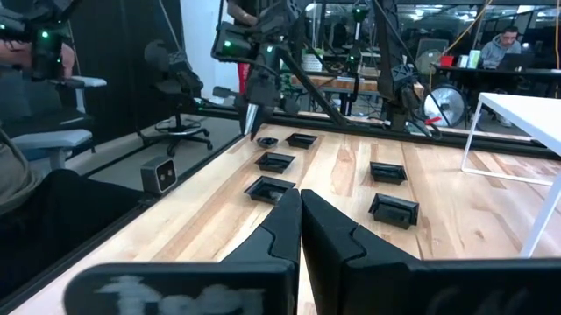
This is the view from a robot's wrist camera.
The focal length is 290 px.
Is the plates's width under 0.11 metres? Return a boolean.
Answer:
true
